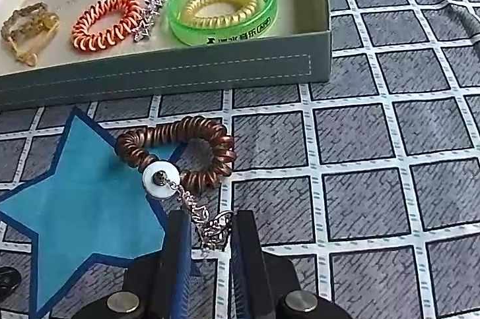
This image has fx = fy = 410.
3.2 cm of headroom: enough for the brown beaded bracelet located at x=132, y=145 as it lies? yes
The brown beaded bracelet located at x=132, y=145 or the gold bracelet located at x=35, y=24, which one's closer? the brown beaded bracelet
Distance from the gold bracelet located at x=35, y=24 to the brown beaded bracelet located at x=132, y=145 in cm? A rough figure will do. 18 cm
